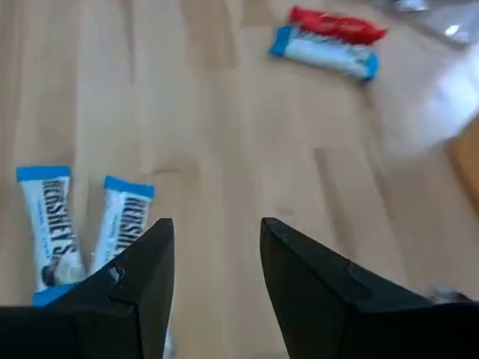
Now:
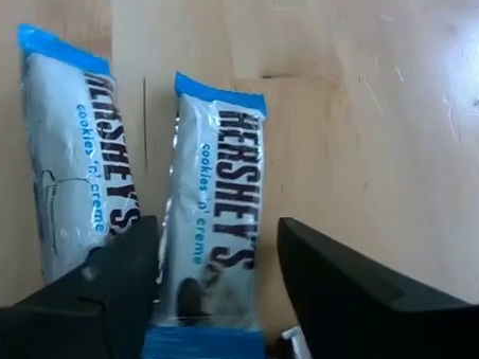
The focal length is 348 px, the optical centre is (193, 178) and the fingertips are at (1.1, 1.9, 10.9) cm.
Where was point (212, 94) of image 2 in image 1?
[124, 187]
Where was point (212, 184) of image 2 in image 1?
[116, 235]
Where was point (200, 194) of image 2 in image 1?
[110, 240]
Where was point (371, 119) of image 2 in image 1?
[213, 196]
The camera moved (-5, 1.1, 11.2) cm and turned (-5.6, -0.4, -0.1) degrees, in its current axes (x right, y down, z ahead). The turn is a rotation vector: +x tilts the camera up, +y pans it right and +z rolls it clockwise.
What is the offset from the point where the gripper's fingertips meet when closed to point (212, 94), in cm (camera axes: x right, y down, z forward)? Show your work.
Same point in image 1: (124, 187)
Lens distortion: small
Corrected for the turn = (124, 187) rotated by (5.6, 0.4, 0.1) degrees = (126, 153)
Parallax in x = 126 − 212 = -86 px
Pixels from centre = 126 − 193 = -67 px
Depth = (focal length × move right − pixels from centre × move ahead) / parallax = (348 × (-5) − (-67) × 11.2) / (-86) = (-1740 − (-750.4)) / (-86) = -989.6 / (-86) = 11.5 cm
Right of the camera = (x − centre x) × depth / focal length = (212 − 193) × 11.5 / 348 = 0.6 cm
Down from the camera = (y − centre y) × depth / focal length = (94 − 178) × 11.5 / 348 = -2.8 cm
From the fingertips = (right, down, depth) − fingertips = (0.6, -2.8, 11.5) − (1.1, 1.9, 10.9) = (-0.5, -4.7, 0.6) cm
Between the fingers? no
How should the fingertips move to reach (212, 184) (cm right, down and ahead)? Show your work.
Same point in image 1: (116, 235)
Lens distortion: small
Corrected for the turn = (116, 235) rotated by (5.6, 0.4, 0.1) degrees = (119, 200)
Parallax in x = 119 − 212 = -93 px
Pixels from centre = 119 − 193 = -74 px
Depth = (focal length × move right − pixels from centre × move ahead) / parallax = (348 × (-5) − (-74) × 11.2) / (-93) = (-1740 − (-828.8)) / (-93) = -911.2 / (-93) = 9.8 cm
Right of the camera = (x − centre x) × depth / focal length = (212 − 193) × 9.8 / 348 = 0.5 cm
Down from the camera = (y − centre y) × depth / focal length = (184 − 178) × 9.8 / 348 = 0.2 cm
From the fingertips = (right, down, depth) − fingertips = (0.5, 0.2, 9.8) − (1.1, 1.9, 10.9) = (-0.6, -1.7, -1.1) cm
Between the fingers? no
